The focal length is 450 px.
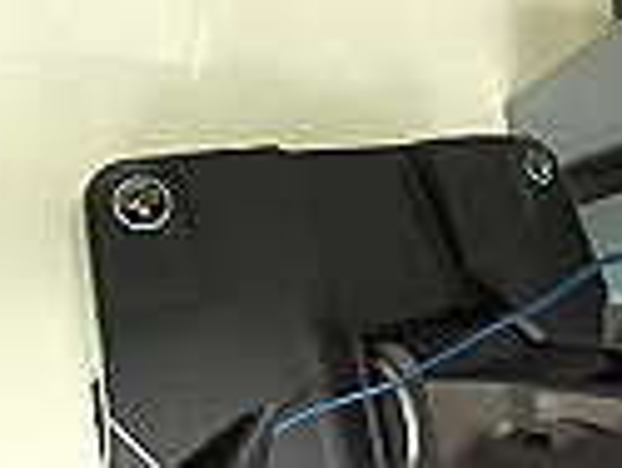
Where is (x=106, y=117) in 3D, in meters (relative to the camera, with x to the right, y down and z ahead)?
(-0.321, -0.185, 0.736)

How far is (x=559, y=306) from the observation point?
0.58m

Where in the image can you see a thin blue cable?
(480, 336)

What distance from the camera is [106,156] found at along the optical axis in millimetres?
724

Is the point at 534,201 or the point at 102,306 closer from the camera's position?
the point at 102,306

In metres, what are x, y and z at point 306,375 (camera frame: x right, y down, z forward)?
(-0.005, 0.139, 0.445)

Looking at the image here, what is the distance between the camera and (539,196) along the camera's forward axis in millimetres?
629

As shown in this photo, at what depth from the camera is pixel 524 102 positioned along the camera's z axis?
97.9 cm

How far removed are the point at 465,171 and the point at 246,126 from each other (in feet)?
1.33

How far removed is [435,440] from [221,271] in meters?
0.25

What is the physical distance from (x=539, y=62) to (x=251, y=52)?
0.72 meters

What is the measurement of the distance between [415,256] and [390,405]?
0.22 metres

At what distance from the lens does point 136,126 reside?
0.75 m

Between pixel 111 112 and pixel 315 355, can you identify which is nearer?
pixel 315 355

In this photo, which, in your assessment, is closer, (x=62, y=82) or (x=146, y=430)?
(x=146, y=430)

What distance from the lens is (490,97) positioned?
1.02 meters

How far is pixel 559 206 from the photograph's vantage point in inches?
25.13

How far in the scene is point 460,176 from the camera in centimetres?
58.6
